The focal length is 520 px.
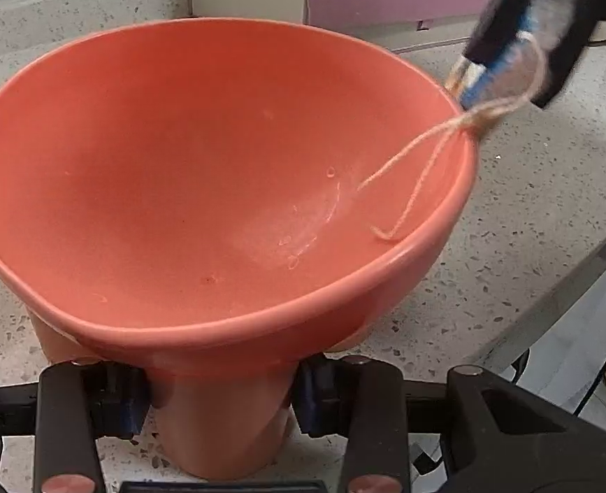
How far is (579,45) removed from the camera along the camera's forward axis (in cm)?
11.4

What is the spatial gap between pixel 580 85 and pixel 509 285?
30.7 centimetres

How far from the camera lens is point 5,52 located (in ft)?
1.167

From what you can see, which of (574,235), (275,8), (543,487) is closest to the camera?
(543,487)

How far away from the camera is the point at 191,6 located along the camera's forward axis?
44.7cm

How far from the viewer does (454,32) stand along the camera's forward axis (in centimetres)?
43.7

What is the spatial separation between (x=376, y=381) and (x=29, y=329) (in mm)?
134

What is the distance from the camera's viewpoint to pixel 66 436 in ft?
0.226

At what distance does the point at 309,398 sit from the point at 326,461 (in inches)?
2.22

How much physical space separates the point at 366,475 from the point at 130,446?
9.8 centimetres

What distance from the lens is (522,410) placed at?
0.264 feet

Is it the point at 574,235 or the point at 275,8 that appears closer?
the point at 574,235

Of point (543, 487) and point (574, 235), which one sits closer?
point (543, 487)

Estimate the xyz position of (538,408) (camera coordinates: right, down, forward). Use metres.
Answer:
(0.040, 0.028, 0.079)

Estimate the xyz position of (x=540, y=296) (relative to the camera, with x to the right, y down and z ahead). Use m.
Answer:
(0.100, 0.022, 0.204)

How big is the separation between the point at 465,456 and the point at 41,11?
0.439 m

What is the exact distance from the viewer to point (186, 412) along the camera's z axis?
111 mm

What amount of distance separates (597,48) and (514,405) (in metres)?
0.604

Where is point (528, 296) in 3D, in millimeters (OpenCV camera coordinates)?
(94, 22, 202)

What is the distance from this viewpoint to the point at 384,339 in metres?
0.181

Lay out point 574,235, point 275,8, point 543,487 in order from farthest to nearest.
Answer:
point 275,8, point 574,235, point 543,487

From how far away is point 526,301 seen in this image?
0.658 feet
